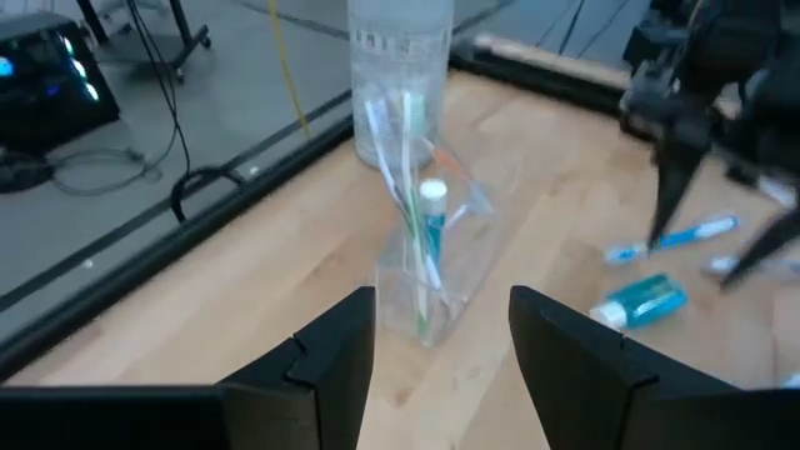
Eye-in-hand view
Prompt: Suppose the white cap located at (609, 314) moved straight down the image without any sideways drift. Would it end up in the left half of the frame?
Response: no

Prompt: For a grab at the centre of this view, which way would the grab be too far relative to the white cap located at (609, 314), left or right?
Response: left

